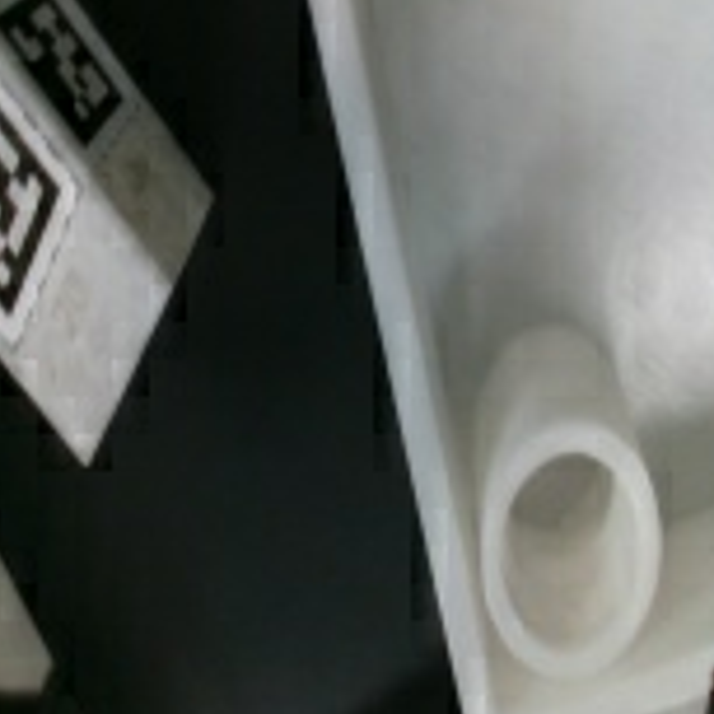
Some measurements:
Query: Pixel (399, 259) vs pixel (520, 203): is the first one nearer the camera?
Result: yep
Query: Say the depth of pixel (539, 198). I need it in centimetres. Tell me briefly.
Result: That's 15.0 centimeters.
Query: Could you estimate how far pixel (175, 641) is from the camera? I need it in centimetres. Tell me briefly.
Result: It's 18.8 centimeters away.
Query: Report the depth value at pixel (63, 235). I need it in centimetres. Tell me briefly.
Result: Pixel (63, 235) sits about 13.4 centimeters away.
